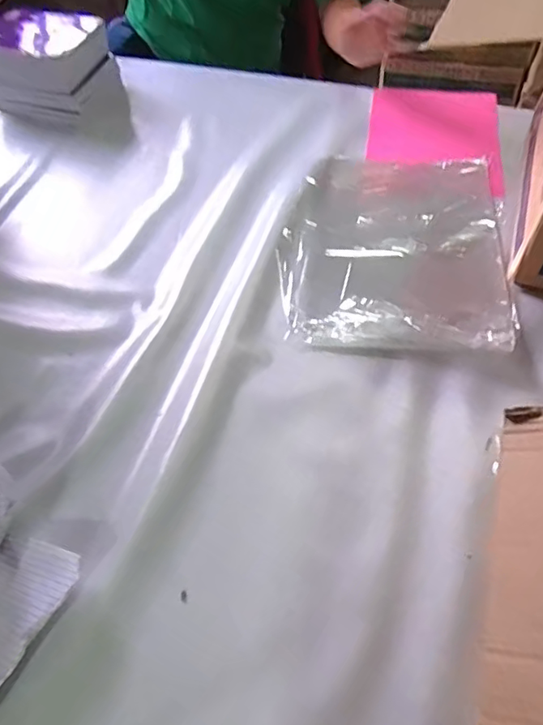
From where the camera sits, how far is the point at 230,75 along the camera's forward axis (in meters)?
1.019

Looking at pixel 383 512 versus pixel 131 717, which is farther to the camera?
pixel 383 512

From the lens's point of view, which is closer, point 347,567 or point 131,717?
point 131,717

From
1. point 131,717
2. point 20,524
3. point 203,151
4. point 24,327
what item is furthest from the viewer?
point 203,151

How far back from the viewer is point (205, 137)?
3.087ft

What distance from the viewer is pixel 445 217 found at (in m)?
0.774

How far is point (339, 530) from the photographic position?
0.539 m

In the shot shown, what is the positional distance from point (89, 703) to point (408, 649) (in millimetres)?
279

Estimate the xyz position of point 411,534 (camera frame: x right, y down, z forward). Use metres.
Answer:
(0.138, 0.170, 0.530)

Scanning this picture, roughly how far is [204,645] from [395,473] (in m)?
0.251

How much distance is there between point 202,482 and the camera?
0.567 m

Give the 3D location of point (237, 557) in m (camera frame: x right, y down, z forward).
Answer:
(-0.033, 0.191, 0.528)

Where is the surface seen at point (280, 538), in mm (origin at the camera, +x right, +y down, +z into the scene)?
(9, 176, 536)

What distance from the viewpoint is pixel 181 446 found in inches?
23.29

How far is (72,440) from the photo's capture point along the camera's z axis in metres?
0.604

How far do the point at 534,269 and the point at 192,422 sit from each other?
0.452 m

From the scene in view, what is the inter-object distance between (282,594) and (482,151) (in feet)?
2.422

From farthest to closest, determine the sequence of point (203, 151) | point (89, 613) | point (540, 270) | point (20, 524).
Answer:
point (203, 151) > point (540, 270) > point (20, 524) > point (89, 613)

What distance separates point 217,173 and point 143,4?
554 millimetres

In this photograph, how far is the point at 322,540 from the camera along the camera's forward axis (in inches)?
21.03

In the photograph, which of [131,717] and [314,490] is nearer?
[131,717]

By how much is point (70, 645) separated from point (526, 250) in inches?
25.51

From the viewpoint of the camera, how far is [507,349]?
62.0 cm
